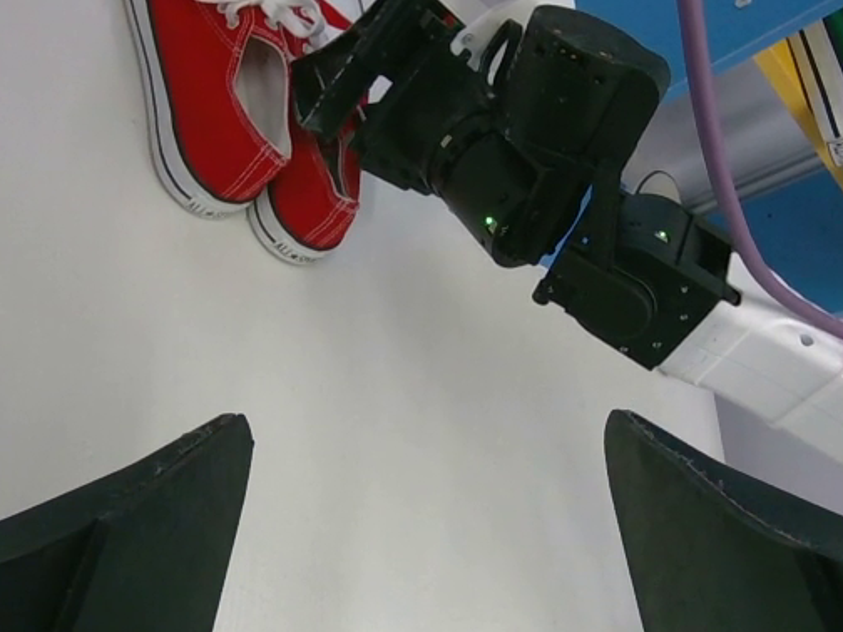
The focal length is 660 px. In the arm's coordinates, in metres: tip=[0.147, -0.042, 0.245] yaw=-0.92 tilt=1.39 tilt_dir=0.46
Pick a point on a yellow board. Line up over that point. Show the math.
Yellow board: pixel (775, 61)
Spot straight below the gripper: (70, 538)
Gap right in the image ~ 0.294 m
Gap up in the image ~ 0.319 m
Image right, in the arm's axes = (cos(yaw), sin(yaw)) = (cos(-0.92), sin(-0.92)) = (0.606, -0.796)
Image up, in the arm's axes = (-sin(yaw), cos(yaw)) = (0.796, 0.606)
Move = gap right * image right + gap up * image up = 0.294 * (0.606, -0.796) + 0.319 * (0.796, 0.606) = (0.432, -0.041) m
Goal = tip + move = (0.147, -0.042) + (0.432, -0.041) = (0.579, -0.083) m
Length of the move = sqrt(0.432**2 + (-0.041)**2) = 0.434 m
Lined up before moving (within 0.02 m)? 0.434 >= 0.02, so no
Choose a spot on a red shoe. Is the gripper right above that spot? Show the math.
Red shoe: pixel (209, 22)
Spot straight below the gripper: (70, 538)
Gap right in the image ~ -0.004 m
Gap up in the image ~ 0.295 m
Image right, in the arm's axes = (cos(yaw), sin(yaw)) = (cos(-0.92), sin(-0.92)) = (0.606, -0.796)
Image up, in the arm's axes = (-sin(yaw), cos(yaw)) = (0.796, 0.606)
Move = gap right * image right + gap up * image up = -0.004 * (0.606, -0.796) + 0.295 * (0.796, 0.606) = (0.232, 0.182) m
Goal = tip + move = (0.147, -0.042) + (0.232, 0.182) = (0.379, 0.140) m
Length of the move = sqrt(0.232**2 + 0.182**2) = 0.295 m
Lined up (within 0.02 m)? 0.295 >= 0.02, so no
